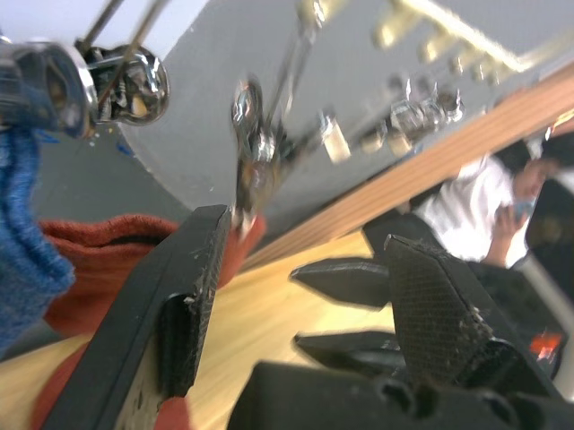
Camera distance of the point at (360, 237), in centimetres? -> 61.7 centimetres
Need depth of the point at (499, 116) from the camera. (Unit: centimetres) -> 40.5 centimetres
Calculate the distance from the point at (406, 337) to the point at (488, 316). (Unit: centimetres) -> 2.5 centimetres
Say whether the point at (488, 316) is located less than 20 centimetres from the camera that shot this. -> yes
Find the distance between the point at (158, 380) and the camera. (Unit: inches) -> 2.4 inches
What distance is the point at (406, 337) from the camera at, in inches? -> 3.4 inches
